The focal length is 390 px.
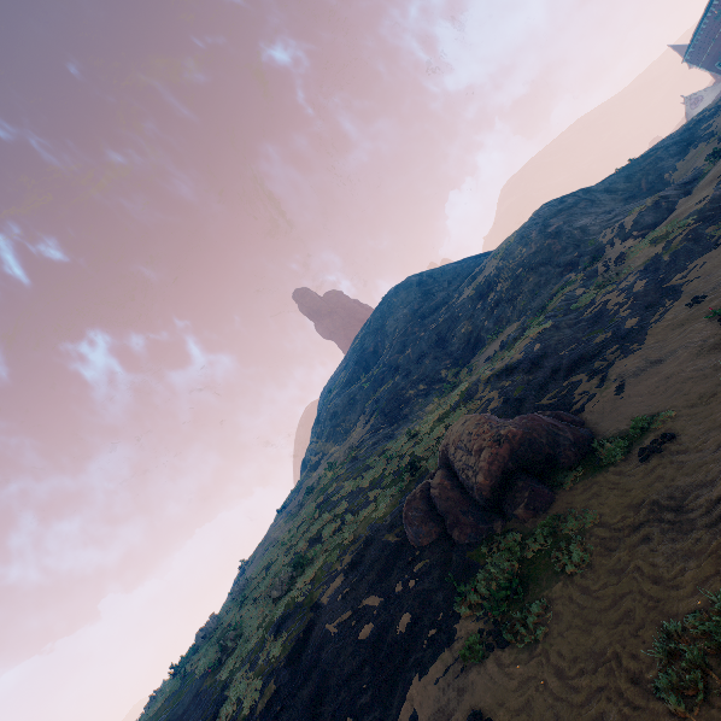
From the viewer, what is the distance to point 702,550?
5.14 m

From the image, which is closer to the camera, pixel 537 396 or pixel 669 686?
pixel 669 686

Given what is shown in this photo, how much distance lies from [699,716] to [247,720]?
10.6m

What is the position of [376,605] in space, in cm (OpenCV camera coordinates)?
(45, 643, 1014)

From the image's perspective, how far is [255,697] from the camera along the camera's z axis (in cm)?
1037

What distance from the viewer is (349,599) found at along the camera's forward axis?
11003mm

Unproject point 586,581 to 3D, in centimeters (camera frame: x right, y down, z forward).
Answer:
(389, 379, 662)

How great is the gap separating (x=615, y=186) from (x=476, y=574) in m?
35.9

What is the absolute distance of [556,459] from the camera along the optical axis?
985cm

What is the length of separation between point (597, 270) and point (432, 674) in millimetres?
20493

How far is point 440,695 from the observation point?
285 inches

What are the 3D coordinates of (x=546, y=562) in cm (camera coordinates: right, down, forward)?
(376, 406, 777)

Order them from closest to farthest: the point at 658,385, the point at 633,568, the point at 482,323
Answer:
the point at 633,568, the point at 658,385, the point at 482,323

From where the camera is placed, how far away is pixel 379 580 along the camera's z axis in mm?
10905

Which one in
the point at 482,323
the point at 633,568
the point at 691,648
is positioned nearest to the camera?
the point at 691,648

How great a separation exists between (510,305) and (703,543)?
2274cm

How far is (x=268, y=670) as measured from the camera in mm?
10882

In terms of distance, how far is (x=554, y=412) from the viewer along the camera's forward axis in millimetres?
11275

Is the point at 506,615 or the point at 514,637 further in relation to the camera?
the point at 506,615

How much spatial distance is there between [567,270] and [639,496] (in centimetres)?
2020

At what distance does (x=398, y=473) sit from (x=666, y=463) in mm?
11120

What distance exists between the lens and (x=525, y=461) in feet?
32.6

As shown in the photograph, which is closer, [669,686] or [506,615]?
[669,686]
